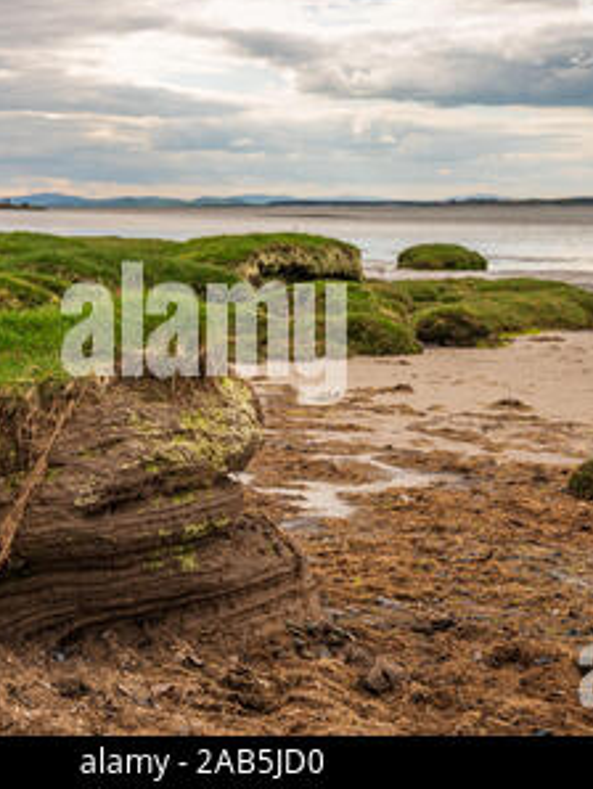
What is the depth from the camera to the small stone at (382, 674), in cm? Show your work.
Opposite edges: (358, 677), (405, 677)
Actual size across the line of sight ~ 24.6 cm
Size in pixels = 405 - 358 = 47 px
Focal length ~ 990 px
Depth = focal length * actual size / size in pixels = 990 * 24.6 / 47 = 518.2 cm
